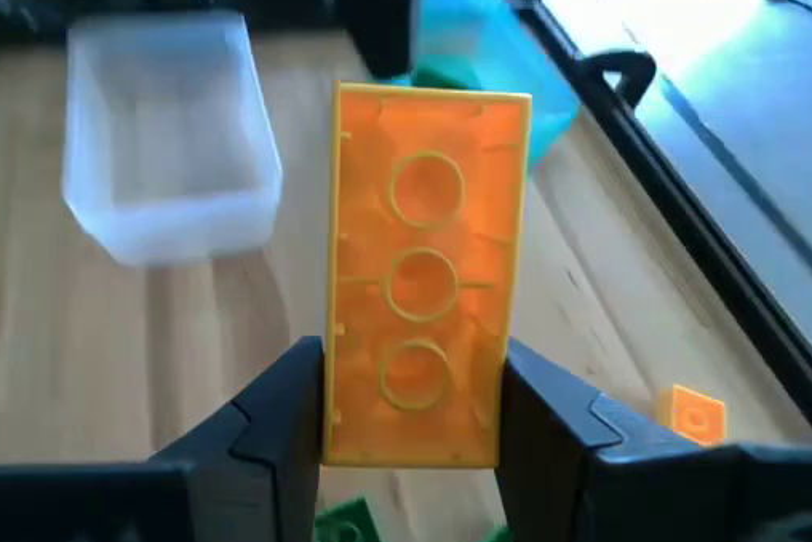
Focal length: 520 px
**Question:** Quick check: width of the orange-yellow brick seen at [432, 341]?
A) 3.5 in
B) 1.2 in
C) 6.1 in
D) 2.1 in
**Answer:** B

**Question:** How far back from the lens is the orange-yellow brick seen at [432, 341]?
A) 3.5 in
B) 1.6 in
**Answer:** A

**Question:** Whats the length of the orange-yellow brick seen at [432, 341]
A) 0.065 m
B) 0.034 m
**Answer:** A

